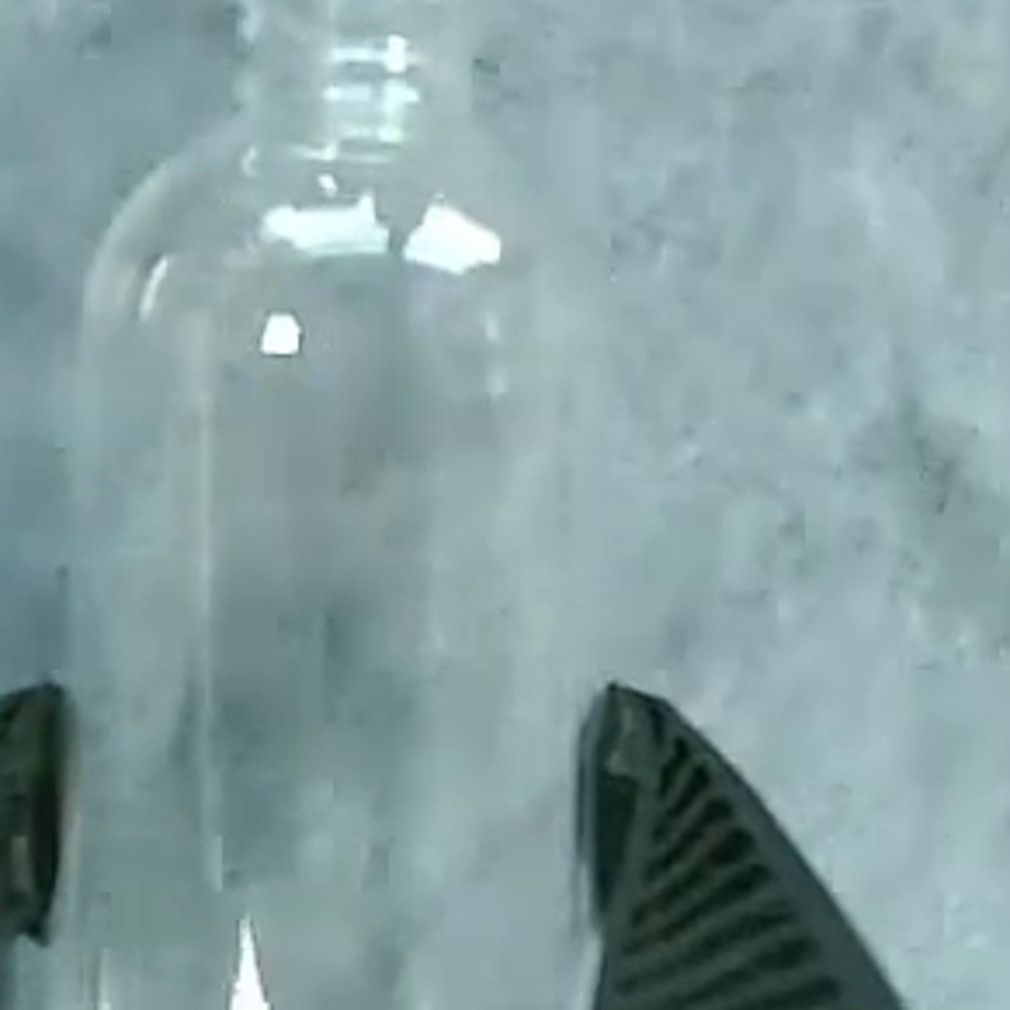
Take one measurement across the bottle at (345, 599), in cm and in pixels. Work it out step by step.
Physical span: about 4.2 cm
Opposite edges: (74, 582), (552, 613)
Apparent span = sqrt((552 - 74)^2 + (613 - 582)^2) = 479 px
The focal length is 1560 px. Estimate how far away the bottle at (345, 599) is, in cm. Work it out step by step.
Distance from the camera = focal length * physical span / apparent span = 1560 * 4.2 / 479 = 13.7 cm
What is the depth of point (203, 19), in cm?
15.0
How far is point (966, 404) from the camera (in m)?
0.16
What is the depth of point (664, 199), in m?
0.15
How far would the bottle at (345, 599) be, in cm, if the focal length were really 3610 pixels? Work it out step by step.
Distance from the camera = focal length * physical span / apparent span = 3610 * 4.2 / 479 = 31.7 cm
